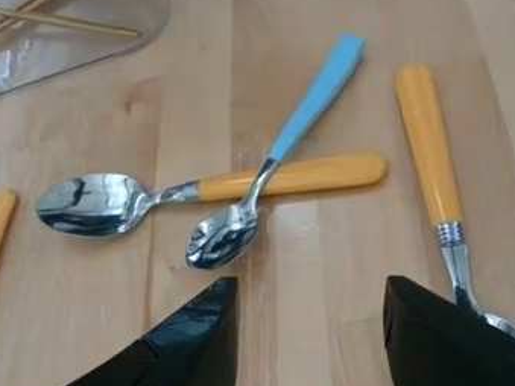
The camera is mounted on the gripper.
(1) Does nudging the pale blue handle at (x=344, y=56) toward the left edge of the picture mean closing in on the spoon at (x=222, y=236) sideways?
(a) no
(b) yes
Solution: b
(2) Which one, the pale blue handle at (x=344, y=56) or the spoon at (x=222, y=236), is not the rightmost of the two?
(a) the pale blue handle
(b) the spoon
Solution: b
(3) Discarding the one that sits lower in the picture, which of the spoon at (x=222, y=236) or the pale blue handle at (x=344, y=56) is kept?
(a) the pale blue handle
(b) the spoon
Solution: a
